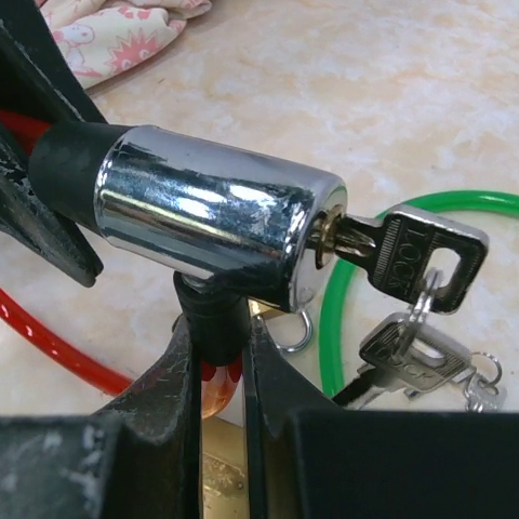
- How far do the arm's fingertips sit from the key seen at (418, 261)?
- Approximately 8.6cm.
